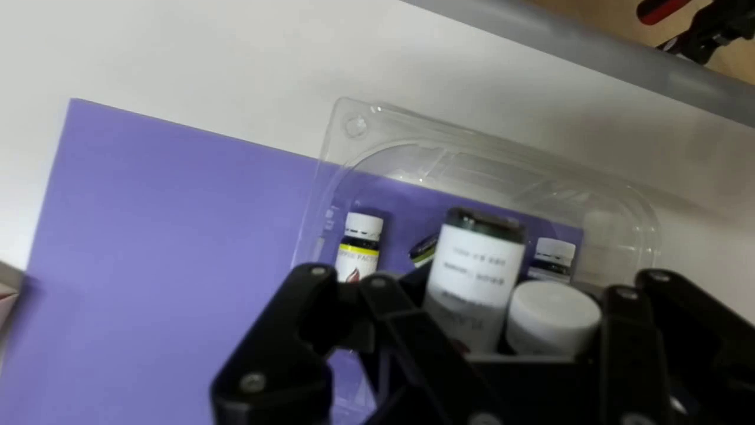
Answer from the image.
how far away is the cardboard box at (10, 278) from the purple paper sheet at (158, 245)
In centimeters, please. 8.6 cm
